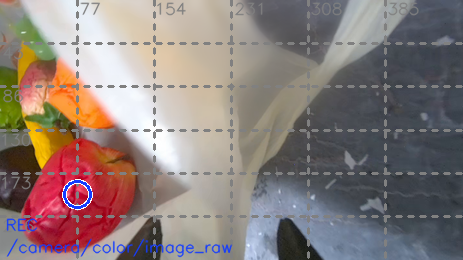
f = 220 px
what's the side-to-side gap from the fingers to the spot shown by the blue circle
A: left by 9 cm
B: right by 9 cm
A
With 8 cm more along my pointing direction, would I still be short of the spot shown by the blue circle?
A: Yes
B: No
B
